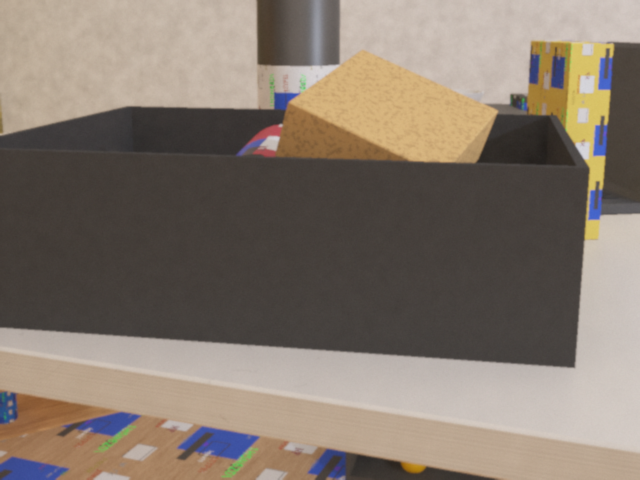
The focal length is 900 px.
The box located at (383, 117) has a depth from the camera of 58.4 centimeters.
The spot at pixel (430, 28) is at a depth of 394.3 centimeters.
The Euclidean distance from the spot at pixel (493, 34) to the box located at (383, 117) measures 348.0 centimeters.
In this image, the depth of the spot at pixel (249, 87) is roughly 416.9 centimeters.
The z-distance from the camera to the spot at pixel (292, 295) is 55.9 centimeters.
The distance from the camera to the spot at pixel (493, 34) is 389.5 centimeters.
